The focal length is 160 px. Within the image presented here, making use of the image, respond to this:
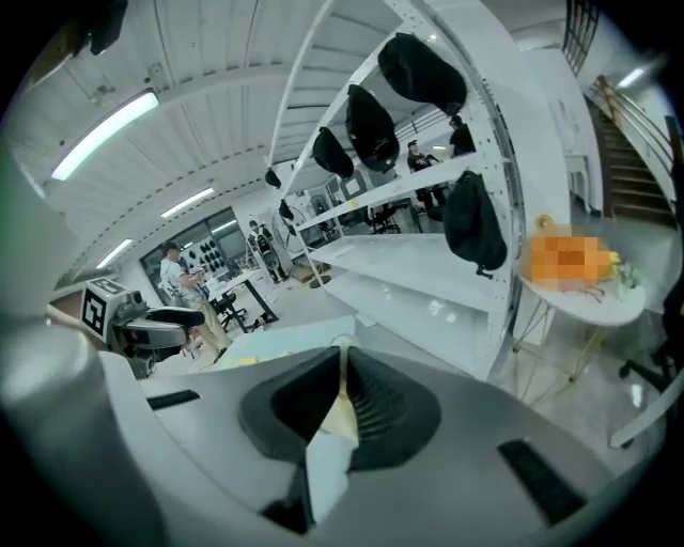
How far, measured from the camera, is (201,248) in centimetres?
378.1

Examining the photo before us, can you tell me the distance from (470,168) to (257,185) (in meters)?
5.288

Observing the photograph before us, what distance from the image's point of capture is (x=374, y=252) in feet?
3.874

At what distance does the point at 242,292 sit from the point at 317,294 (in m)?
3.065

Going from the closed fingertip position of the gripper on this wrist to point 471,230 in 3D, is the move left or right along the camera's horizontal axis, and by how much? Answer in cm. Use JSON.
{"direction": "right", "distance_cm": 30.2}

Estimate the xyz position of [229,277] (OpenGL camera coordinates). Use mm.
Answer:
(-3466, -216, -4253)

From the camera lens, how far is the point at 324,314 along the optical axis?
1.855 metres

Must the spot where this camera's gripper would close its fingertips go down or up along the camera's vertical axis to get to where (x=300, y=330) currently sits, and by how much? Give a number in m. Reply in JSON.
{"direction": "down", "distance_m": 0.180}

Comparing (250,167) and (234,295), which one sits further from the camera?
(250,167)

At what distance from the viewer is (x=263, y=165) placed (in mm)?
3287

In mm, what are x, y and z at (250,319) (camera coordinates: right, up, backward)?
(-1570, -837, -2417)

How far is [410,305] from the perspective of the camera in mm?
1185

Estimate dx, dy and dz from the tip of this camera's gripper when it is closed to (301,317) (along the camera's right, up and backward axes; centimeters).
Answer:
(-53.3, -55.6, -186.2)

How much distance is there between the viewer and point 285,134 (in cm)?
111.6

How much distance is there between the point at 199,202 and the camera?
3.322 meters

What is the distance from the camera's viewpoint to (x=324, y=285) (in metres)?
2.159

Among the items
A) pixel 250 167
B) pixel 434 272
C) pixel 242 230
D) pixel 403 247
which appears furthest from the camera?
pixel 242 230

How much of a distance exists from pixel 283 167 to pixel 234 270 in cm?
353.7

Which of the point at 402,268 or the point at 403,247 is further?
the point at 403,247

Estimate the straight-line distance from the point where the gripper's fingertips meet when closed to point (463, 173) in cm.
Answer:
45.5

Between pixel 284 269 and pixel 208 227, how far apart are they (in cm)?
263.8

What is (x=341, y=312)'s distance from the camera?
69.51 inches

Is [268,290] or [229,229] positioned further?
[229,229]

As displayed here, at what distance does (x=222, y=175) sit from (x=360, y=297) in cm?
386.3

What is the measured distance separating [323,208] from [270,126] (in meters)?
3.150

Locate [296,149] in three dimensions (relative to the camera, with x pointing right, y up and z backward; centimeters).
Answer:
(-52.8, 134.0, -149.8)

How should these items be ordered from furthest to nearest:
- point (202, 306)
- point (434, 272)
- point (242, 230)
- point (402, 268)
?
point (242, 230) → point (202, 306) → point (402, 268) → point (434, 272)
